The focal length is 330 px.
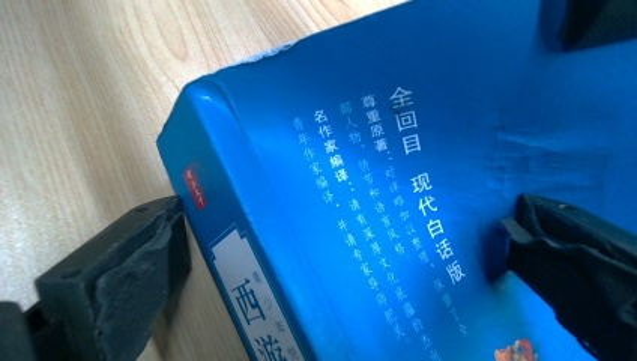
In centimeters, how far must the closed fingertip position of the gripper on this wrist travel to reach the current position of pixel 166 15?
11.0

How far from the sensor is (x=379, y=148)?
79 millimetres

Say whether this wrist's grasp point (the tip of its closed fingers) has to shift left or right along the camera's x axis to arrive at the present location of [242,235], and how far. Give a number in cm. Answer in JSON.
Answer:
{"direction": "left", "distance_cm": 2.4}

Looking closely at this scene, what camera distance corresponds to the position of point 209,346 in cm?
9.2

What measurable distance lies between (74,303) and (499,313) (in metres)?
0.093

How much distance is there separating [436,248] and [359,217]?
22mm

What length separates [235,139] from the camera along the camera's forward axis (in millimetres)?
64

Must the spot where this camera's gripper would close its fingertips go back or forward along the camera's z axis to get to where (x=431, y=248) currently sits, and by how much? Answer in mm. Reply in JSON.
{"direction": "back", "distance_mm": 28}

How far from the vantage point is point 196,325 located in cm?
9.2

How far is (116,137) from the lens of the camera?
10.5cm

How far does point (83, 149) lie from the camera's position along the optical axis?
0.098 meters

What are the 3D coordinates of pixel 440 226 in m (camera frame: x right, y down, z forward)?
(0.031, 0.011, 0.081)

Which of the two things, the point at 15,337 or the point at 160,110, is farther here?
the point at 160,110

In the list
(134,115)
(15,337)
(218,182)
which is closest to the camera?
(15,337)

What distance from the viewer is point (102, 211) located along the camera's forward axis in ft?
0.307

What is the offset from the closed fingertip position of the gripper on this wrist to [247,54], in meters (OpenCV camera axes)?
(-0.042, -0.065, 0.041)

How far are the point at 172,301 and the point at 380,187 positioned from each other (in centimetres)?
6.3

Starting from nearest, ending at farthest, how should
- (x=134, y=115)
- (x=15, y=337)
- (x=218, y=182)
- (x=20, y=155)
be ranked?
(x=15, y=337) → (x=218, y=182) → (x=20, y=155) → (x=134, y=115)

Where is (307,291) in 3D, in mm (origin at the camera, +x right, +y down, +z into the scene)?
(-2, 23, 67)

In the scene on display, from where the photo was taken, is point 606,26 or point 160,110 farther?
point 160,110

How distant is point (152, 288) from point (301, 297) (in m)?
0.031

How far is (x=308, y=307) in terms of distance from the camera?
0.066 m

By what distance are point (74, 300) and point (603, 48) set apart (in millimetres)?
109

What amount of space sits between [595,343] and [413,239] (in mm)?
39

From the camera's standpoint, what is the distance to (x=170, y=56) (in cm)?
13.0

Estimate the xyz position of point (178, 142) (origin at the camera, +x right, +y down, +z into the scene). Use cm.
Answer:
(-3.2, -0.9, 7.4)

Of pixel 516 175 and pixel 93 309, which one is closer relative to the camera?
pixel 93 309
